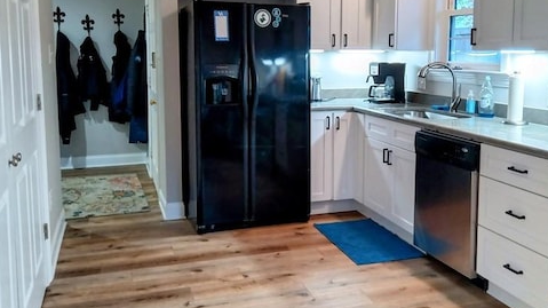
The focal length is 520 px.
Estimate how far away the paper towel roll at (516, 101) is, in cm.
323.0
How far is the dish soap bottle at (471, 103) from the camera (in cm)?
378.9
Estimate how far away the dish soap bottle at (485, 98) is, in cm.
364.3
